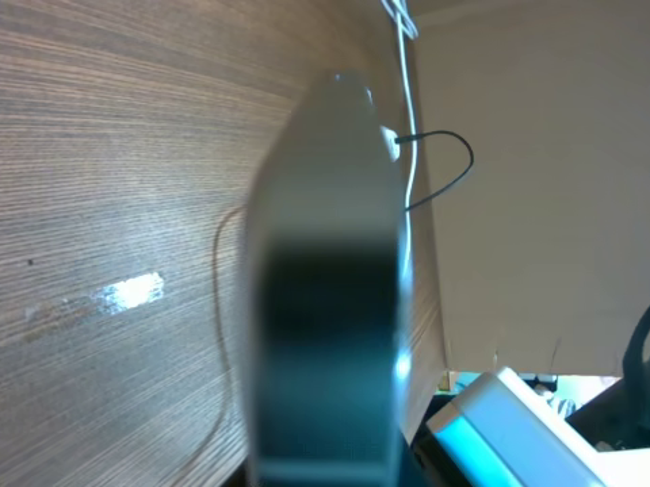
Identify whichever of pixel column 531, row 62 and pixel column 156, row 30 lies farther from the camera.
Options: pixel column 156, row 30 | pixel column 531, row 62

pixel column 531, row 62

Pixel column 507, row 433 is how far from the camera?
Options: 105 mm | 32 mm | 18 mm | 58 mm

105 mm

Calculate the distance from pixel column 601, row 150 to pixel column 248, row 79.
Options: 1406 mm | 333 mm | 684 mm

684 mm

